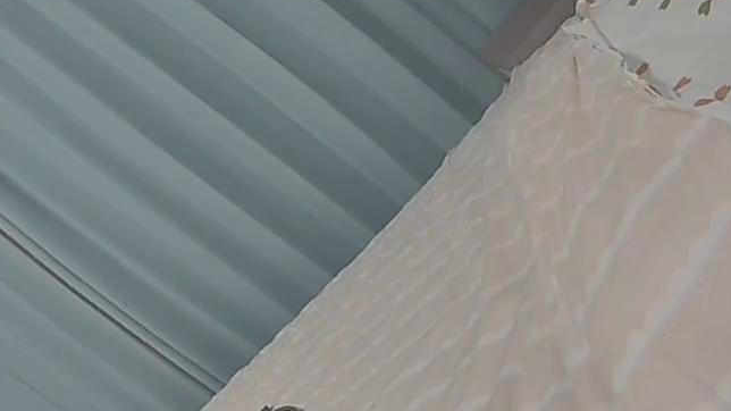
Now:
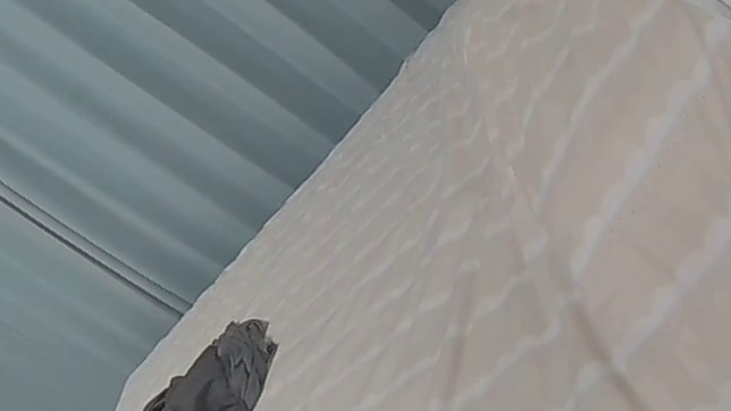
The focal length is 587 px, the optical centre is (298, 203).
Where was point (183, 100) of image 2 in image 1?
[227, 182]
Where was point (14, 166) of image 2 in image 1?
[56, 235]
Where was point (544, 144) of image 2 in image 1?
[588, 256]
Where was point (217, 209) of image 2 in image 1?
[254, 290]
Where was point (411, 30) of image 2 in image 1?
[453, 120]
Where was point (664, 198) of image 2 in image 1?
[706, 316]
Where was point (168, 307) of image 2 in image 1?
[201, 384]
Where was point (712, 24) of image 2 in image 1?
out of view
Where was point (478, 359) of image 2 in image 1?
out of view
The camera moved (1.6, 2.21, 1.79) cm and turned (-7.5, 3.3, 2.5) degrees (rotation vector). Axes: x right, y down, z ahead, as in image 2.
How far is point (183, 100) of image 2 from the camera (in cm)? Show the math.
Same point in image 1: (227, 182)
Lens distortion: small
With the camera's turn undone = (227, 182) rotated by (7.5, -3.3, -2.5) degrees = (189, 108)
Shift in y = 108 − 100 = 8 px, too small to triangulate
Estimated depth ≈ 169.0 cm
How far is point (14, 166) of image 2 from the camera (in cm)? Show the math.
Same point in image 1: (56, 235)
Lens distortion: too large to triangulate
Estimated depth ≈ 181.9 cm
